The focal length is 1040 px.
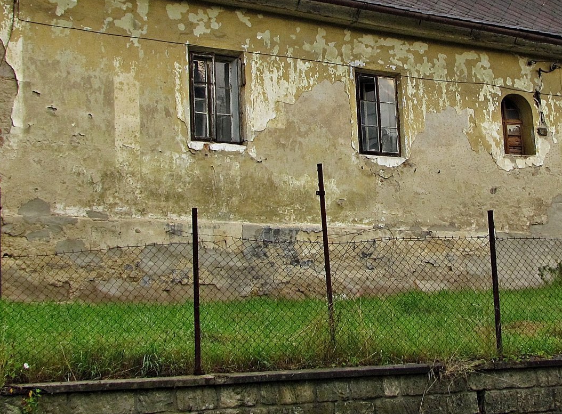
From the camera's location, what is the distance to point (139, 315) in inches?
391

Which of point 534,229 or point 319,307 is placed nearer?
point 319,307

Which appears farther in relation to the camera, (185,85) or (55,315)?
(185,85)

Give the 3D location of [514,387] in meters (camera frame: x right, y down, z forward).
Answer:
(1.82, 1.41, 8.05)

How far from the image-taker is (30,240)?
1151cm

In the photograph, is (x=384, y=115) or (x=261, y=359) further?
(x=384, y=115)

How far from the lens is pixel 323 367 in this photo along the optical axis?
767 centimetres

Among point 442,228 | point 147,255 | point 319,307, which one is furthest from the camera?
point 442,228

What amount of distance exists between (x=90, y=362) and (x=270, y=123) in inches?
248

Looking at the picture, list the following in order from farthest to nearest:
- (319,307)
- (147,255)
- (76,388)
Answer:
(147,255), (319,307), (76,388)

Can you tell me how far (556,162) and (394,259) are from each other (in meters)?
3.40

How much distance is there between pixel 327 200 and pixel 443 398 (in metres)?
5.70

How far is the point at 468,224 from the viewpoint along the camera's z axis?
14341 millimetres

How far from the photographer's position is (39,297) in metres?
11.4

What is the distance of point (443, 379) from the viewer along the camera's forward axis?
785 centimetres

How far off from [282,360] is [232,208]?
512cm

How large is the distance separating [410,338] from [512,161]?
24.1ft

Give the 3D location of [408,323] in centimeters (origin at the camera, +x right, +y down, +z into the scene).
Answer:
(109, 99, 882)

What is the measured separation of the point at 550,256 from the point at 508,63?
2.90 meters

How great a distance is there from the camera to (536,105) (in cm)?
1522

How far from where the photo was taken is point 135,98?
12.2 meters

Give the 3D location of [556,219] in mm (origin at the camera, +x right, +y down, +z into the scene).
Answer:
(4110, 193, 15165)

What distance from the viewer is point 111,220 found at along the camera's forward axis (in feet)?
39.1
